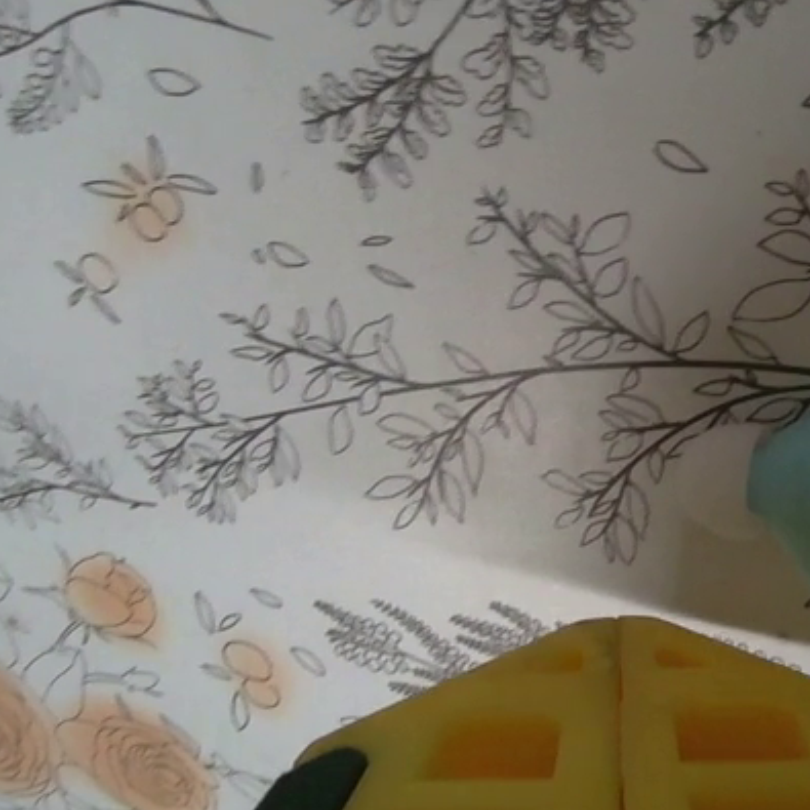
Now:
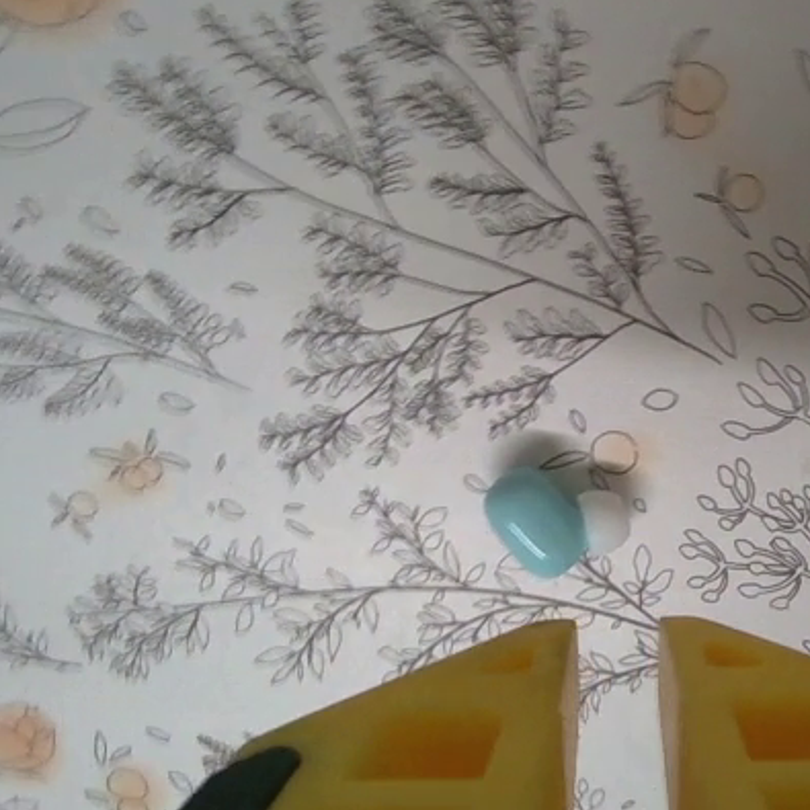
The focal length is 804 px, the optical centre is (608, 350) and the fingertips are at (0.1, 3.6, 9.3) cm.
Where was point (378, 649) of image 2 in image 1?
[542, 473]
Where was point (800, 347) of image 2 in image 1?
out of view
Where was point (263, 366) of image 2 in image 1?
out of view
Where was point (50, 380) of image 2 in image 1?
[4, 77]
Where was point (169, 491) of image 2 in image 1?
[198, 237]
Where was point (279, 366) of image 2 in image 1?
out of view
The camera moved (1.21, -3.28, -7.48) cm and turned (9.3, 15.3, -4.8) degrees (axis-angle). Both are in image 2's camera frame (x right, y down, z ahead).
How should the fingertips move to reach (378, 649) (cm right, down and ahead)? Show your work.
Same point in image 1: (542, 473)
Lens distortion: small
Corrected for the turn = (542, 473) rotated by (-9.3, -15.3, 4.8) degrees = (290, 608)
Parallax in x = 290 - 378 = -88 px
Pixels from centre = 290 - 608 = -318 px
Depth = (focal length * move right - pixels from centre * move ahead) / parallax = (804 * 1.21 - (-318) * (-7.48)) / (-88) = (972.84 - 2378.64) / (-88) = -1405.8 / (-88) = 16.0 cm
Right of the camera = (x - centre x) * depth / focal length = (378 - 608) * 16.0 / 804 = -4.6 cm
Down from the camera = (y - centre y) * depth / focal length = (649 - 350) * 16.0 / 804 = 6.0 cm
Offset = (right, down, depth) - fingertips = (-4.6, 6.0, 16.0) - (0.1, 3.6, 9.3) = (-4.7, 2.4, 6.7) cm
Is that point where the fingertips would close? no
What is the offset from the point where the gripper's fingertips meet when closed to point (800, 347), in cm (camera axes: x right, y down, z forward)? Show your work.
Same point in image 1: out of view, so can't triangulate
Depth by eye ≈ 15.1 cm
Right of the camera = (x - centre x) * depth / focal length = (800 - 608) * 15.1 / 804 = 3.6 cm
Down from the camera = (y - centre y) * depth / focal length = (347 - 350) * 15.1 / 804 = -0.1 cm
Offset = (right, down, depth) - fingertips = (3.6, -0.1, 15.1) - (0.1, 3.6, 9.3) = (3.5, -3.7, 5.8) cm
Is that point where the fingertips would close? no
